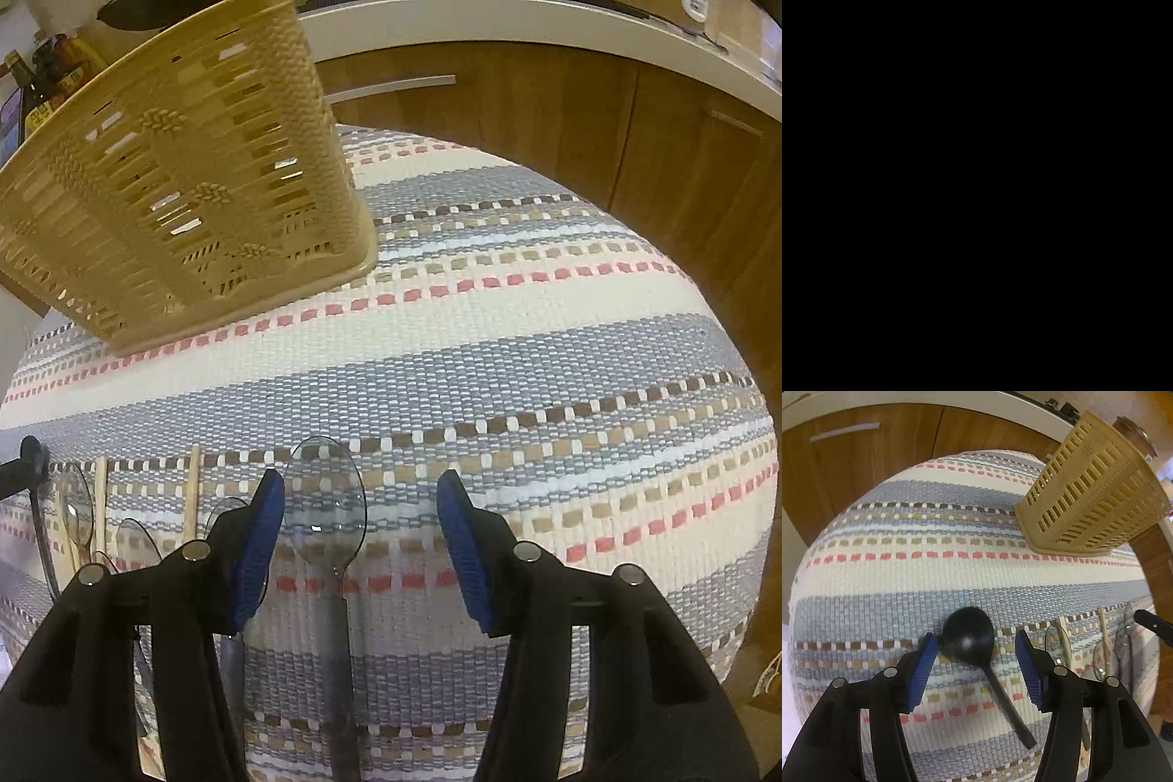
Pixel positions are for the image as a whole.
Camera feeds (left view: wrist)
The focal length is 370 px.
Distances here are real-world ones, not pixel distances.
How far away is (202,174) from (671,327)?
0.227 meters

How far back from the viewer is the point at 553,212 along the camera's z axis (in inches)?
7.36

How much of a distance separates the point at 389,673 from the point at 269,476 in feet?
0.312

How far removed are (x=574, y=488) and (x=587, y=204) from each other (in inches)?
6.68

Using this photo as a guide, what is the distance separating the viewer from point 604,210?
430 millimetres

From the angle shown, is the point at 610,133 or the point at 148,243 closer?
the point at 148,243

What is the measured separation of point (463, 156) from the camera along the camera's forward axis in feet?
0.699

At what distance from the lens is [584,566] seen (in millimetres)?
123

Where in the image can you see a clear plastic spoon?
[326, 505]

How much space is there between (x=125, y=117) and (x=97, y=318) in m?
0.134

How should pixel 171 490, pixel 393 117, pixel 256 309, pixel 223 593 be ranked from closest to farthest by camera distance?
1. pixel 223 593
2. pixel 171 490
3. pixel 256 309
4. pixel 393 117

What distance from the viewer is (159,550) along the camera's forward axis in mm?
149

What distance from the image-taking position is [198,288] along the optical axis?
0.165 metres

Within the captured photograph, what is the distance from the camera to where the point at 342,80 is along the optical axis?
25.3cm

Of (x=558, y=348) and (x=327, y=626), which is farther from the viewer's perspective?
(x=558, y=348)

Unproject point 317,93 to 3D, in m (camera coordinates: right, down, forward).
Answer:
(-0.024, -0.106, 0.099)

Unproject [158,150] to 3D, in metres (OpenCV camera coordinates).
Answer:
(-0.079, -0.085, 0.090)

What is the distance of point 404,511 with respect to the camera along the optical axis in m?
0.143
